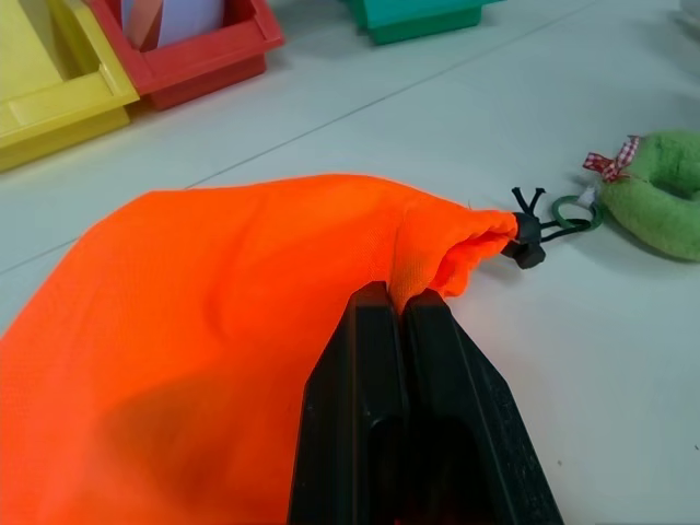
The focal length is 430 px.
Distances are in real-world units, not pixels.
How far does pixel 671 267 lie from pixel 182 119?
0.316 meters

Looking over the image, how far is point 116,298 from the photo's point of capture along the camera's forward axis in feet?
0.547

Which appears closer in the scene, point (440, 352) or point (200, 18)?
point (440, 352)

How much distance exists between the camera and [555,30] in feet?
1.168

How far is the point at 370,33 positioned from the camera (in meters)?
0.366

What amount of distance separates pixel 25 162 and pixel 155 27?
0.438 ft

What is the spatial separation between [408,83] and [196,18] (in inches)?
6.56

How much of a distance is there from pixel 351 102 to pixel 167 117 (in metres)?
0.141

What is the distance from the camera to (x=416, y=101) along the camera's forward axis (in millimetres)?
299

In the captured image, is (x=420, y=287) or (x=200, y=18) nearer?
(x=420, y=287)

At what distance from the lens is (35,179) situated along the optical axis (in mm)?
285

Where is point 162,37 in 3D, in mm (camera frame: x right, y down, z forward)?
(-135, -163, 306)

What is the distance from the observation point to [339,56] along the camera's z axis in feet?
1.216

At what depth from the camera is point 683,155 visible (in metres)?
0.192

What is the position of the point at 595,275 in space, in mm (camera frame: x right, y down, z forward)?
(100, 5, 174)

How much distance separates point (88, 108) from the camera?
0.289 m

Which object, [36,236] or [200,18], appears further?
[200,18]

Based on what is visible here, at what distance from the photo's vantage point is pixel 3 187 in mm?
283

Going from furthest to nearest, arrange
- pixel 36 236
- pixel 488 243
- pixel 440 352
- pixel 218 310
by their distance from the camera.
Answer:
pixel 36 236
pixel 218 310
pixel 488 243
pixel 440 352

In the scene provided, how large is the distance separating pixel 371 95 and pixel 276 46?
0.301ft

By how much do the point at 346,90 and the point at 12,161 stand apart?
0.784 feet

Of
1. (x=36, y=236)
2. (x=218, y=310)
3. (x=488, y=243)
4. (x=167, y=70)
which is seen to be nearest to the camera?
(x=488, y=243)

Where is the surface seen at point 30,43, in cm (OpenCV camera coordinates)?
(-21.4, -14.7, 28.3)
